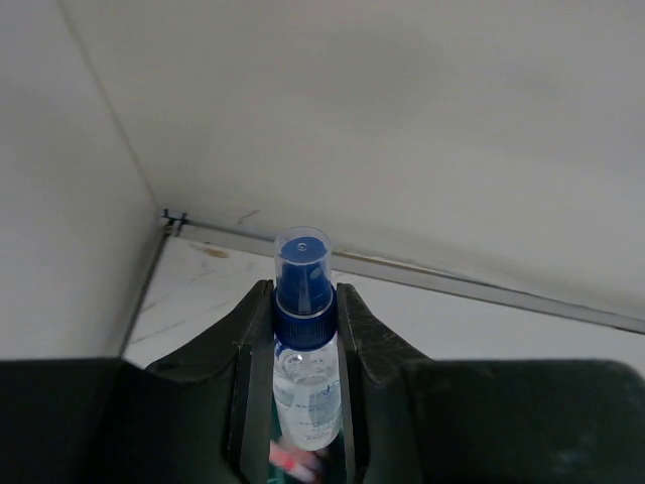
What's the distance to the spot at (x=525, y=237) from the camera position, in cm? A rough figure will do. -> 42
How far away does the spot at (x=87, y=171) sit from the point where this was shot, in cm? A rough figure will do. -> 33
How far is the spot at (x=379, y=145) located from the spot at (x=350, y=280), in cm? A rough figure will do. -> 19
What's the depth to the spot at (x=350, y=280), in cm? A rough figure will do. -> 48
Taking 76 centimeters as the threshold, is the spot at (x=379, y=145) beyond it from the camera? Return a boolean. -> false
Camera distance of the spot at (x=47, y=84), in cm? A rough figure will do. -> 26
